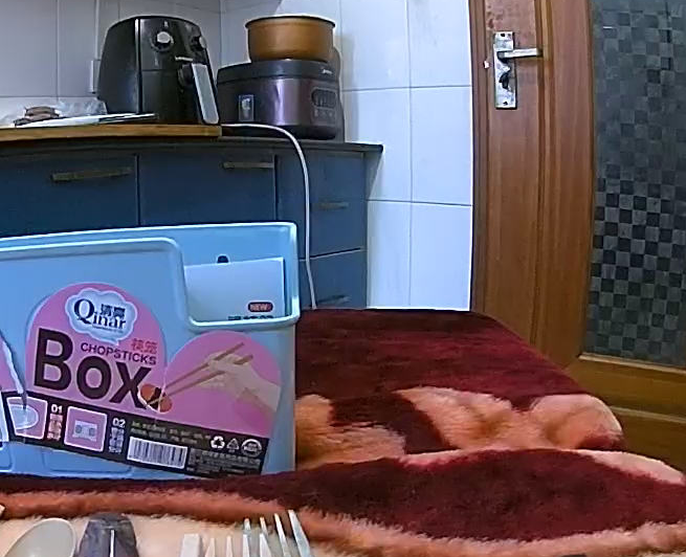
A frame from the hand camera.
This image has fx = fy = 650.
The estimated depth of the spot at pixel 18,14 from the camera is 4.2 ft.
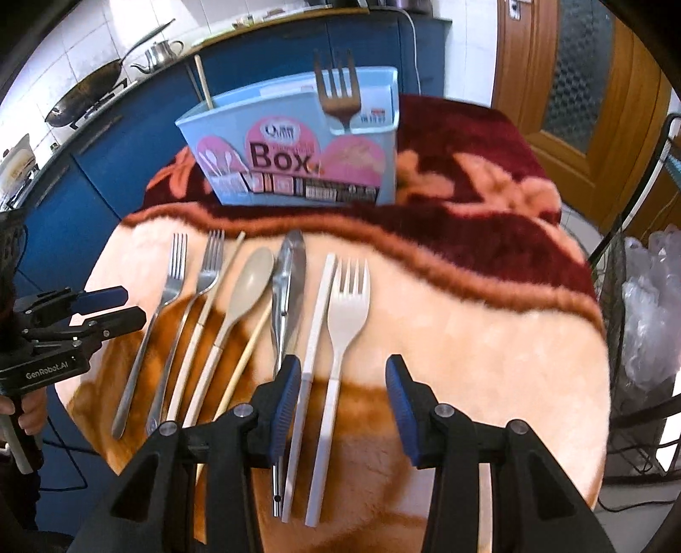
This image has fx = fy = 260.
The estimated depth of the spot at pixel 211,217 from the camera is 0.8 ft.
